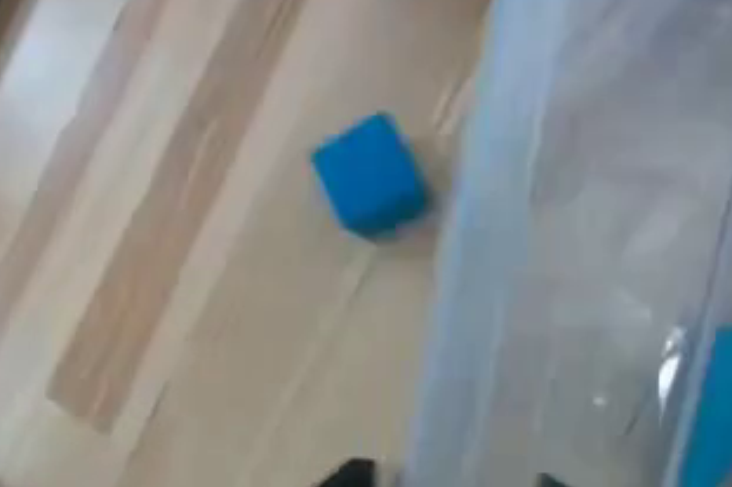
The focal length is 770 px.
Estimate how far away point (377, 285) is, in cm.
27.4
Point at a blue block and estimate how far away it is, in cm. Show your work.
Position in the image: (363, 161)
Endpoints: (346, 132), (395, 229)
Span in the image = sqrt((395 - 346)**2 + (229 - 132)**2) = 109 px
True span ~ 3.7 cm
Distance from the camera = focal length * true span / span in the image = 770 * 3.7 / 109 = 26.1 cm
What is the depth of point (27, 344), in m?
0.308
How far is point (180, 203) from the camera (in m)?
0.290
